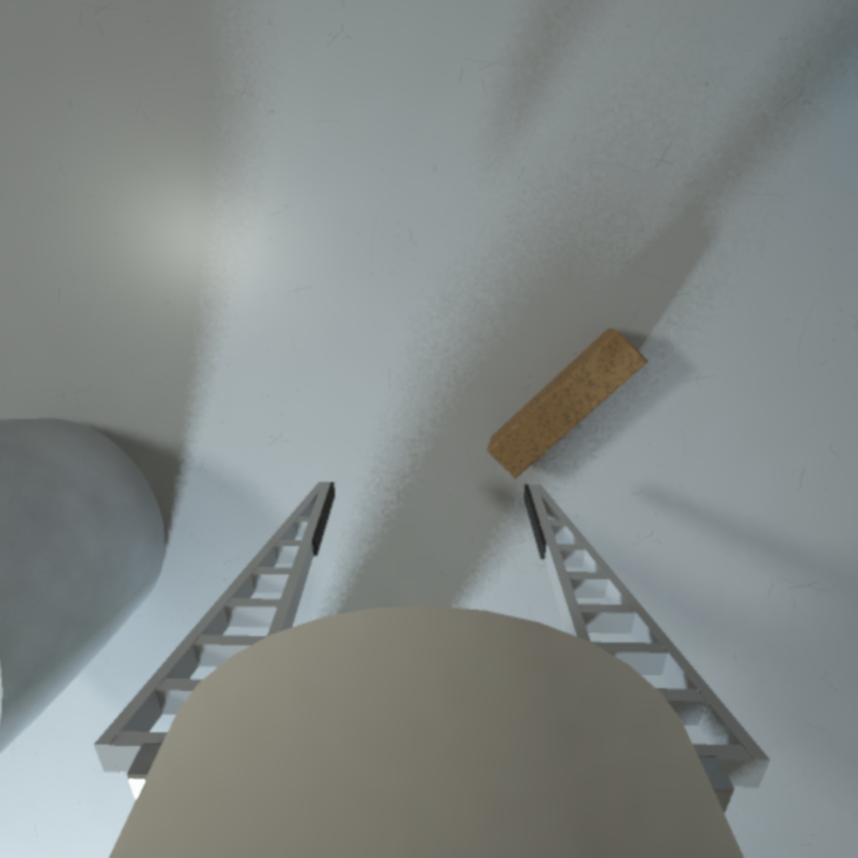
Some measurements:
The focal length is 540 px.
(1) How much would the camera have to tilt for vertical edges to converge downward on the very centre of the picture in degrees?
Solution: 16°.
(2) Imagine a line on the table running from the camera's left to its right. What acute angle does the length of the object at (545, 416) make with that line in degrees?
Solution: 46°.
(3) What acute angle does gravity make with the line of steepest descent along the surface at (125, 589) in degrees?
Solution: 9°.
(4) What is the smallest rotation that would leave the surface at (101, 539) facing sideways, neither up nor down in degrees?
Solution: 8°.
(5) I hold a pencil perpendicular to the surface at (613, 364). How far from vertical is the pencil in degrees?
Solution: 0°.
